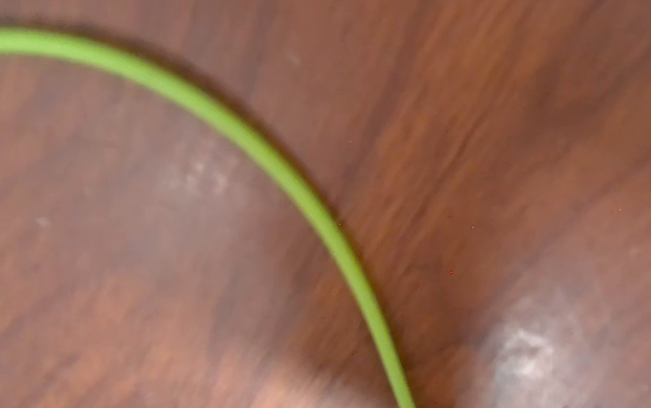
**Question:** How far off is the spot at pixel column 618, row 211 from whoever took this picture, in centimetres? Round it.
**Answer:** 6 cm

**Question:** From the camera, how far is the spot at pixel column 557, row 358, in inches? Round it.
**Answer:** 3 in

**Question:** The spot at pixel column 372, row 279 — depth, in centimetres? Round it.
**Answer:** 7 cm

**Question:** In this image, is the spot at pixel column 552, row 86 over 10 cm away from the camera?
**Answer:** no

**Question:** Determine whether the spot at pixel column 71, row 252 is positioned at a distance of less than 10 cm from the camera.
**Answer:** yes

